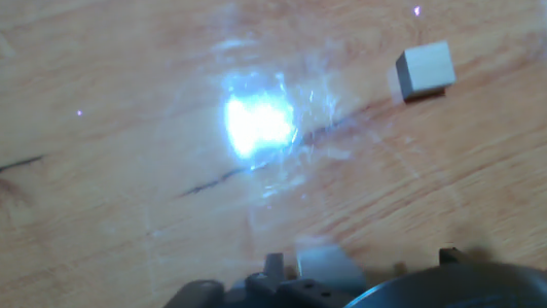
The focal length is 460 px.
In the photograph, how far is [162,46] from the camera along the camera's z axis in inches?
14.13

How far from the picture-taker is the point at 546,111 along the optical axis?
0.348 meters

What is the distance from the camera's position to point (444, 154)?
1.141 ft

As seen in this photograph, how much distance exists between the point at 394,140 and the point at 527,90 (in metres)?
0.108

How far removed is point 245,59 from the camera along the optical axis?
0.357 metres

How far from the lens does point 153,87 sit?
14.05 inches

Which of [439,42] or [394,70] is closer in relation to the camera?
[439,42]

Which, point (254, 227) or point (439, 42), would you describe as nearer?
point (439, 42)

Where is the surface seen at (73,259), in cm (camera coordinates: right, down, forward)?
(-14.8, 7.8, 35.0)

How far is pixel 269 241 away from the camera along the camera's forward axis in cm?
34.7

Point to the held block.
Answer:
(327,265)

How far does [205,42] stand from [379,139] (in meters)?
0.153

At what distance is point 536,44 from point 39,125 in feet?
1.254

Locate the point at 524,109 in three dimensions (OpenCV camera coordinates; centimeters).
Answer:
(18.9, -3.3, 34.8)

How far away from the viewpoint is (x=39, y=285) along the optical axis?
349mm

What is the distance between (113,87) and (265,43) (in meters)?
0.121

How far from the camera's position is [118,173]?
35.3 cm
